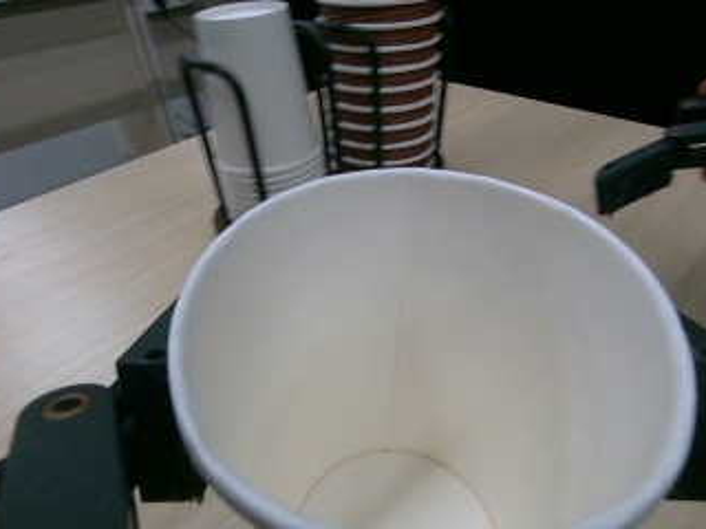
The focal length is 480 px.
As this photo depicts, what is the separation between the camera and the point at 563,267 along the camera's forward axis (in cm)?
7.7

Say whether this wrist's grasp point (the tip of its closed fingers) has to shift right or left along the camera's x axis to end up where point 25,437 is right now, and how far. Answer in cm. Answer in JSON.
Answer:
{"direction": "left", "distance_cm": 5.3}

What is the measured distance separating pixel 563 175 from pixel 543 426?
354mm

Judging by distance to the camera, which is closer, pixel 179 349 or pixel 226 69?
pixel 179 349

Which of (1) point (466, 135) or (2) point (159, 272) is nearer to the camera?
(2) point (159, 272)

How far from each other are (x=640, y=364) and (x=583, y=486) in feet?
0.069

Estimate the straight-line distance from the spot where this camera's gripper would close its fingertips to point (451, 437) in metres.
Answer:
0.036

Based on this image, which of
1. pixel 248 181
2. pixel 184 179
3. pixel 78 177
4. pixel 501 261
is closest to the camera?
pixel 501 261

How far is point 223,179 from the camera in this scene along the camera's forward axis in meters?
0.329

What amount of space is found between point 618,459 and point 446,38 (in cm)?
35.0

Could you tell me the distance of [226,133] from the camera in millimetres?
302

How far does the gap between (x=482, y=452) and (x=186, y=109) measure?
1712 mm

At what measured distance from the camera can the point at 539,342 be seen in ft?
0.278

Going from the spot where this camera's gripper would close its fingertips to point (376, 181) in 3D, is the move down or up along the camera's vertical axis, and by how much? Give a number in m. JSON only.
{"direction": "up", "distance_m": 0.022}

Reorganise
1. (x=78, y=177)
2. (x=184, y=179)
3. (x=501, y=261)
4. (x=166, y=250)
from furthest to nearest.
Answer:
(x=78, y=177) → (x=184, y=179) → (x=166, y=250) → (x=501, y=261)

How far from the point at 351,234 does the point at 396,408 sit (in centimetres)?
5.2

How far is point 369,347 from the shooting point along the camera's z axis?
0.335ft

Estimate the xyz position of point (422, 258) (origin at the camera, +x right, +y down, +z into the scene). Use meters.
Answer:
(0.013, -0.001, 0.092)

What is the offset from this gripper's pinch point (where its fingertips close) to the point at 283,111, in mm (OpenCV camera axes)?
(-56, -102, 183)

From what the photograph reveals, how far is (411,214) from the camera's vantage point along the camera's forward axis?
8.7 cm

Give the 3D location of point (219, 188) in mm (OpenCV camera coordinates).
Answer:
(-95, -55, 347)

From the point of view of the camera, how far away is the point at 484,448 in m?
0.104

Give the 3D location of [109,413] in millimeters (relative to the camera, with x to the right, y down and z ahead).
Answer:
(-32, 20, 63)

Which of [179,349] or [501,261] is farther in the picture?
[501,261]

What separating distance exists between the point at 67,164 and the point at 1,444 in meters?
2.103

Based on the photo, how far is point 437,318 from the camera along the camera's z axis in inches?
3.84

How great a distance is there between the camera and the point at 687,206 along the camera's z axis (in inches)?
13.61
